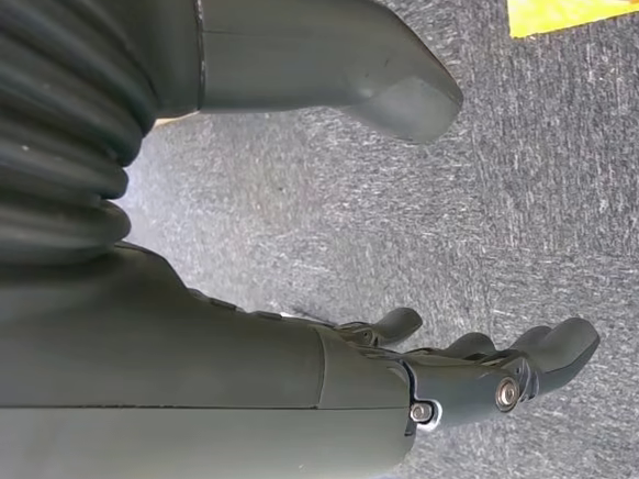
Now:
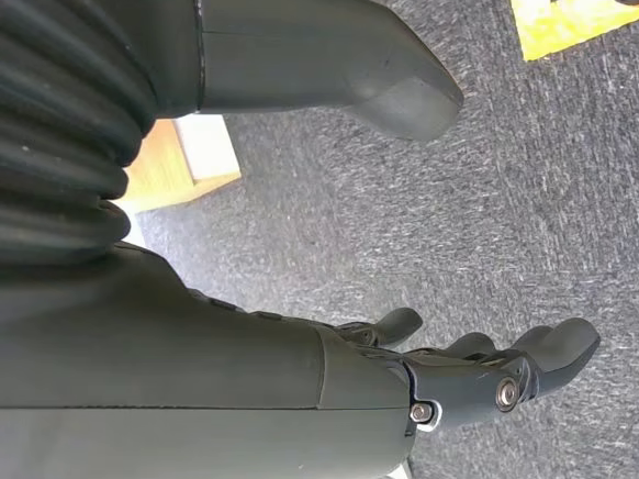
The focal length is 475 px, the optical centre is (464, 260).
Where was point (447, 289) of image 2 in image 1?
[411, 252]
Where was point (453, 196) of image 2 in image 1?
[426, 161]
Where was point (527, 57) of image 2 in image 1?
[514, 34]
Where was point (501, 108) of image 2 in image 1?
[482, 81]
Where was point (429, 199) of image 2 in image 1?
[402, 161]
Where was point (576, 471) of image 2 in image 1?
[515, 434]
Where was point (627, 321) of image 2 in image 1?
[578, 303]
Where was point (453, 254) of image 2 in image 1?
[421, 218]
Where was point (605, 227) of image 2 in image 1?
[568, 212]
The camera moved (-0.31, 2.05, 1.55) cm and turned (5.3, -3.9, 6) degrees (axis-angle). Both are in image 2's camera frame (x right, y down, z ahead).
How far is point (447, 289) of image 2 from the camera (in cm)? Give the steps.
In image 1: (411, 252)
Lens distortion: small
Corrected for the turn = (411, 252) rotated by (-5.3, 3.9, -6) degrees = (445, 300)
Shift in y = 300 − 289 = 11 px
Pixels from centre = 300 − 260 = 40 px
Depth = (focal length × move down − pixels from centre × move ahead) / shift = (475 × 2.05 − 40 × 1.55) / 11 = (973.75 − 62) / 11 = 911.75 / 11 = 82.9 cm
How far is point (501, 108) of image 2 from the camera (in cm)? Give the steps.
In image 1: (482, 81)
Lens distortion: small
Corrected for the turn = (482, 81) rotated by (-5.3, 3.9, -6) degrees = (497, 126)
Shift in y = 126 − 108 = 18 px
Pixels from centre = 126 − 260 = -134 px
Depth = (focal length × move down − pixels from centre × move ahead) / shift = (475 × 2.05 − (-134) × 1.55) / 18 = (973.75 − (-207.7)) / 18 = 1181.45 / 18 = 65.6 cm
